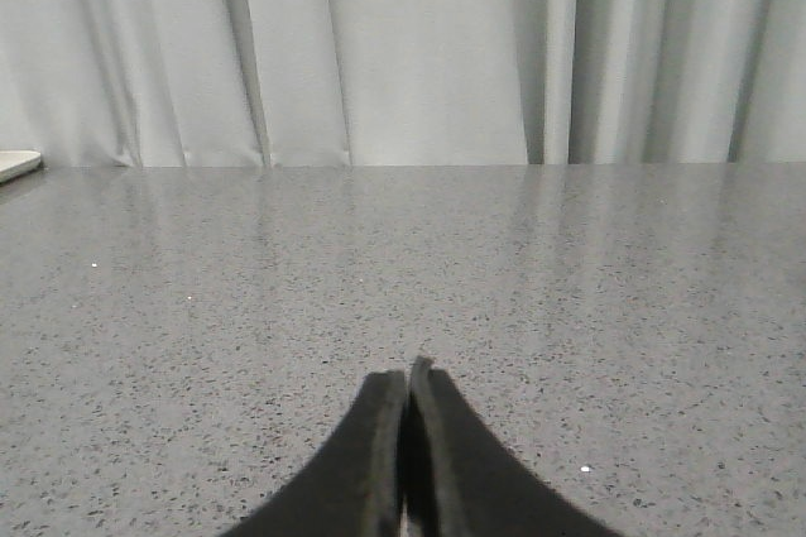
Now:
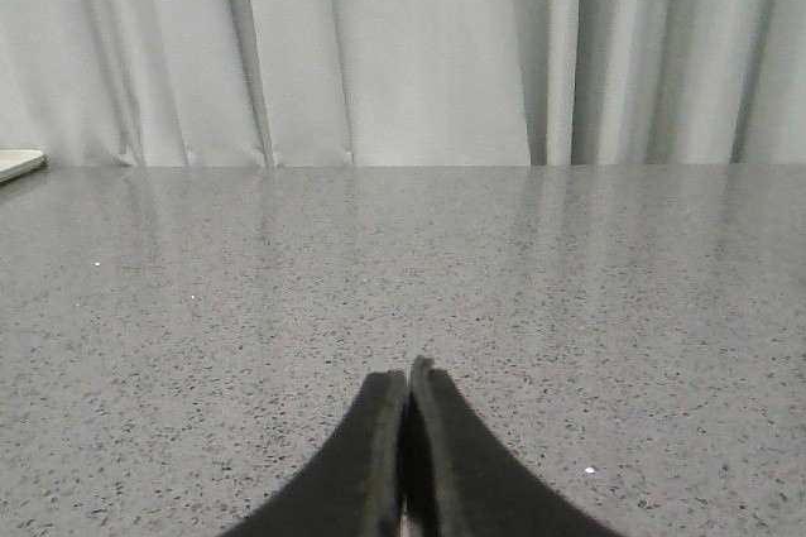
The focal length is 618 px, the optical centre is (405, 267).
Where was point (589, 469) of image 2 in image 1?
[585, 468]
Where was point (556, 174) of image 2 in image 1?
[553, 173]
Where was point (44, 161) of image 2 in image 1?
[41, 161]
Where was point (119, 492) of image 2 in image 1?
[115, 493]
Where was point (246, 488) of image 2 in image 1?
[243, 488]
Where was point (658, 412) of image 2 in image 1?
[654, 411]
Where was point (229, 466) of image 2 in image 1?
[225, 467]
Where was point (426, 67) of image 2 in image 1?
[423, 67]
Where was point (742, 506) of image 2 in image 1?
[737, 504]
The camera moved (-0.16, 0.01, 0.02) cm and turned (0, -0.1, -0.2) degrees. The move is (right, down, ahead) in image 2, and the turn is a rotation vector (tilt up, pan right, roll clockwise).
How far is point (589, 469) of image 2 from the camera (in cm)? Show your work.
Same point in image 1: (585, 468)
Lens distortion: small
Corrected for the turn = (585, 468) rotated by (0, 0.1, 0.2) degrees = (585, 469)
Shift in x = 585 - 589 = -4 px, too small to triangulate
Depth by eye ≈ 23.2 cm
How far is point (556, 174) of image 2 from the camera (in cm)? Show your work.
Same point in image 1: (553, 173)
Lens distortion: small
Corrected for the turn = (553, 173) rotated by (0, 0.1, 0.2) degrees = (554, 173)
Shift in x = 554 - 556 = -2 px, too small to triangulate
Depth by eye ≈ 63.9 cm
